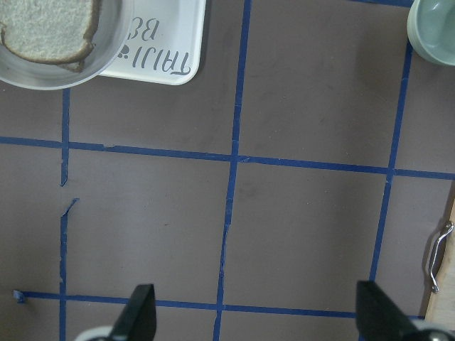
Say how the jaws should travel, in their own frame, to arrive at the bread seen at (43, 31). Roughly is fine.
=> 206 millimeters to the left / 182 millimeters up / 204 millimeters forward
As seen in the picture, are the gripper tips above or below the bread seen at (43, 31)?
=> below
